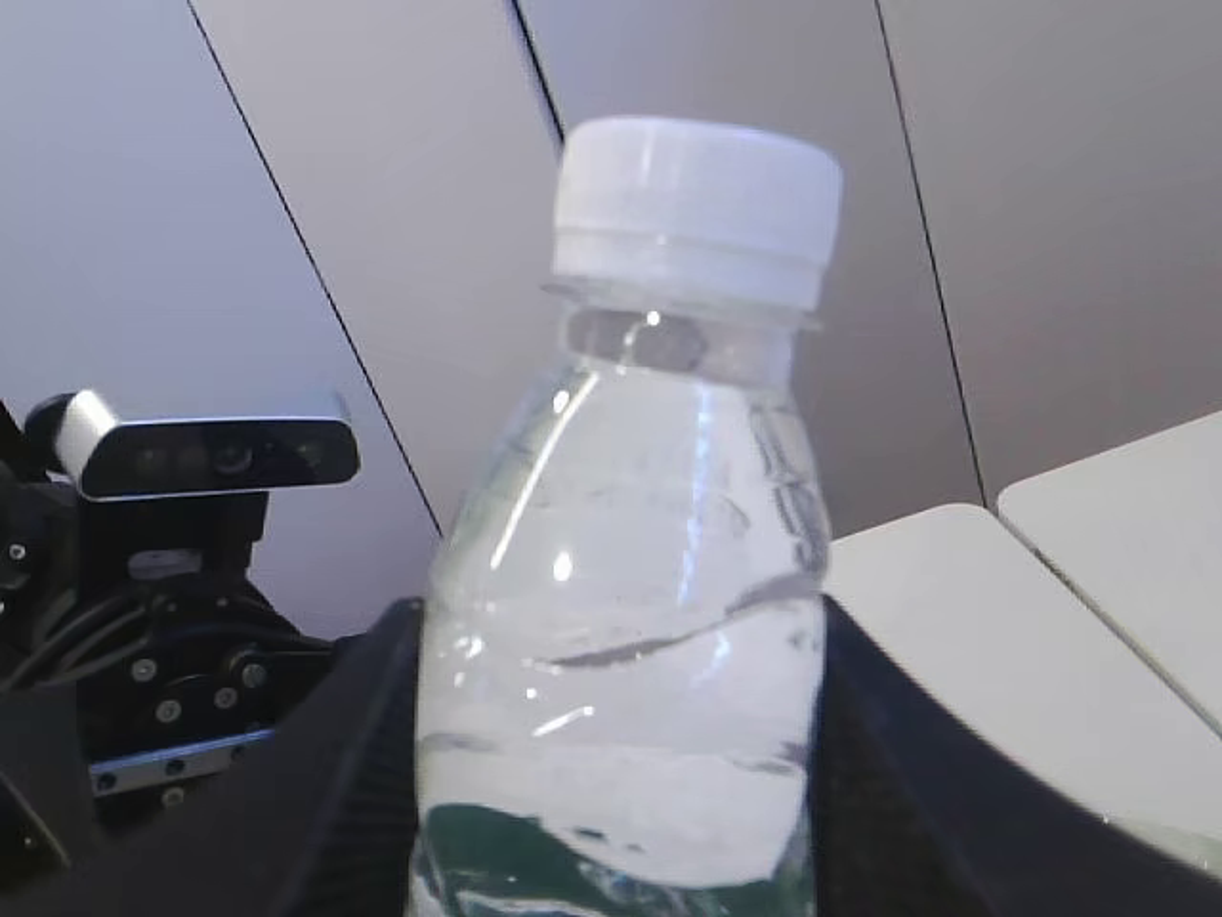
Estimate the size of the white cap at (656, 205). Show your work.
Real span: about 3.0 cm
Opposite edges: (558, 195), (837, 226)
Span in the image = sqrt((837 - 558)^2 + (226 - 195)^2) = 281 px
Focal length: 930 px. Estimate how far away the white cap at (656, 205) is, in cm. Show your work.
Distance = focal length * real span / span in the image = 930 * 3.0 / 281 = 9.9 cm
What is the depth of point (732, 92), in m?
1.18
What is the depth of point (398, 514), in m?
1.42
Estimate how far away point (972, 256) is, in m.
1.30
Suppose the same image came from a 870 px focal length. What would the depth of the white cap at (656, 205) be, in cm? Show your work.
Distance = focal length * real span / span in the image = 870 * 3.0 / 281 = 9.3 cm
